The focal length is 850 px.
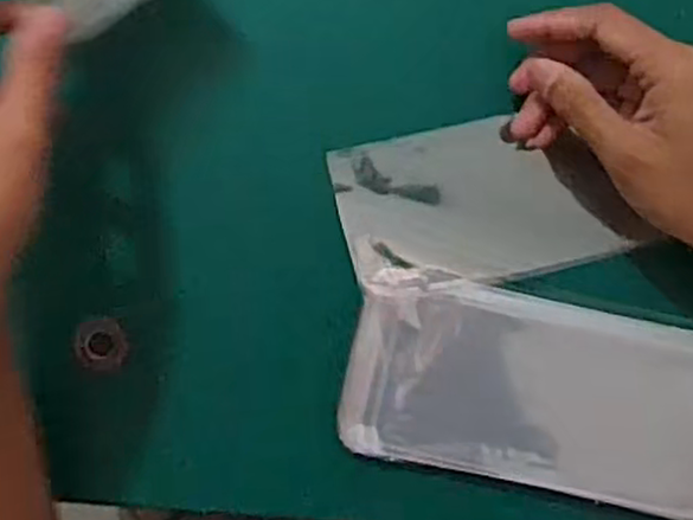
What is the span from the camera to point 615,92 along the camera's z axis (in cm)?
35.9

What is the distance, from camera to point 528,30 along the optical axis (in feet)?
1.15

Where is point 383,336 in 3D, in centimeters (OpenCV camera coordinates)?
(1.7, 3.3, 37.2)

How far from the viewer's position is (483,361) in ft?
2.87

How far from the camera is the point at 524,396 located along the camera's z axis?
0.78 meters

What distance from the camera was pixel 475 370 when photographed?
34.71 inches

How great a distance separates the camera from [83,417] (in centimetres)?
39.1

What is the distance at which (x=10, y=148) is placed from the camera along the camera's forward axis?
0.960 ft

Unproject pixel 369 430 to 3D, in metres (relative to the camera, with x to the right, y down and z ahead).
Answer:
(0.010, 0.073, 0.375)

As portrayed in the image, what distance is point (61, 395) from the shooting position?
0.39 metres

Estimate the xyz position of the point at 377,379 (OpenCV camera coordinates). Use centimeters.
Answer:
(1.4, 5.1, 37.4)

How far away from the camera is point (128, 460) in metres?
0.39
